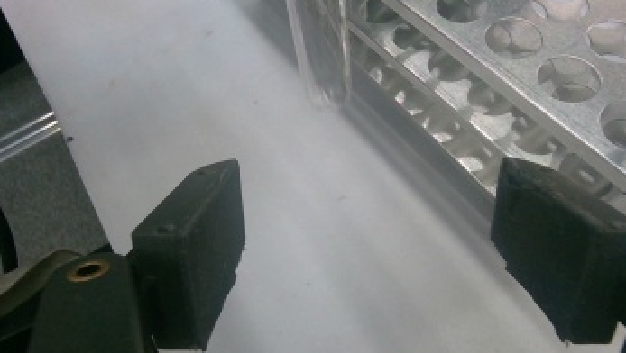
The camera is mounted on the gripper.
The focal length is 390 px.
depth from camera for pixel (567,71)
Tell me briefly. Around 119 millimeters.
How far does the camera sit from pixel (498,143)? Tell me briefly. I'd estimate 143 millimeters.
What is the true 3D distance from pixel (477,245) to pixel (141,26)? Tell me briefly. My estimate is 248 millimeters.
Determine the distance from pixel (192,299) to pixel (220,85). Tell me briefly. Approximately 180 millimeters.
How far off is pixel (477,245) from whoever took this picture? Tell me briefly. The depth is 167 millimeters.
